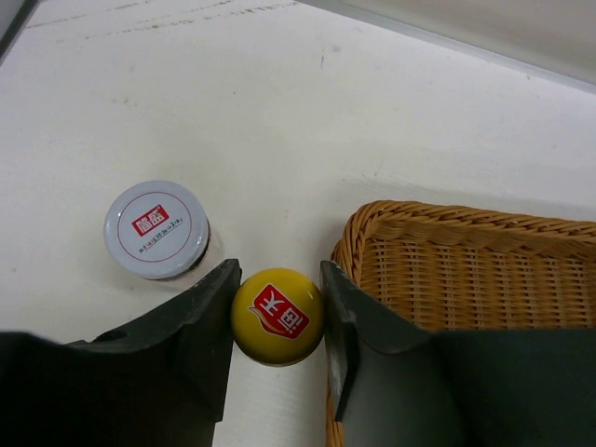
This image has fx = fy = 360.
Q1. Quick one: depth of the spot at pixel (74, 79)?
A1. 345 millimeters

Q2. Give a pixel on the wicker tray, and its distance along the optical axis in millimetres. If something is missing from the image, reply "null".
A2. (466, 270), 322 millimeters

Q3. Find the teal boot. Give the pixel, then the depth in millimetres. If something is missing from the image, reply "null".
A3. null

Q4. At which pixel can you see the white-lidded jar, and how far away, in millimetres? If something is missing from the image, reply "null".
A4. (156, 230), 220 millimeters

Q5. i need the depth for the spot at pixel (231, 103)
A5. 353 millimeters

